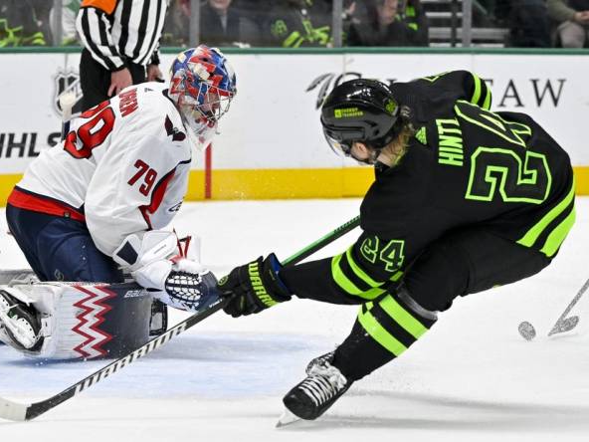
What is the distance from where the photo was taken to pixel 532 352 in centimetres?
720

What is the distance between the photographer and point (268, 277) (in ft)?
18.3

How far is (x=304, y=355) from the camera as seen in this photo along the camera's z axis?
7.02 meters

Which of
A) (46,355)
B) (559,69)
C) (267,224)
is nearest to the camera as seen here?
(46,355)

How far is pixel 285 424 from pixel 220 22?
30.8 ft

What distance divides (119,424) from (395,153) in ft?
2.63

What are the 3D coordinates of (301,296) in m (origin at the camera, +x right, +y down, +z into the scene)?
(0.02, 0.16, 5.63)

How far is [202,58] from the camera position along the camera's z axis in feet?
22.4

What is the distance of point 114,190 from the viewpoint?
21.9ft

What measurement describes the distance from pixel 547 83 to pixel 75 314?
8913mm

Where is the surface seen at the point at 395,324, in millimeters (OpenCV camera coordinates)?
(202, 206, 5315)

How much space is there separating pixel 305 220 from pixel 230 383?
6.74 m

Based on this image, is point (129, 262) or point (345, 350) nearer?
point (345, 350)

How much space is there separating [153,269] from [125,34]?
2.46 metres

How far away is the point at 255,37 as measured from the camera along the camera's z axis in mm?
14670

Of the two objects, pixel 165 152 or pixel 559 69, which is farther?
pixel 559 69

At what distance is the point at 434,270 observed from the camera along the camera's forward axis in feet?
17.6

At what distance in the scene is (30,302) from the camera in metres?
6.57

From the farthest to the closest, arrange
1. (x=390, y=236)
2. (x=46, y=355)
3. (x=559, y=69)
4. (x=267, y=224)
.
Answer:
1. (x=559, y=69)
2. (x=267, y=224)
3. (x=46, y=355)
4. (x=390, y=236)

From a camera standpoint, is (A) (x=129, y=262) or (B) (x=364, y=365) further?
(A) (x=129, y=262)

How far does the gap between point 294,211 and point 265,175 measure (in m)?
0.97

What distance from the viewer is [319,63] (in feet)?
48.0

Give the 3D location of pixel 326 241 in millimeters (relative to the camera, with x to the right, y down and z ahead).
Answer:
(79, 50, 6435)
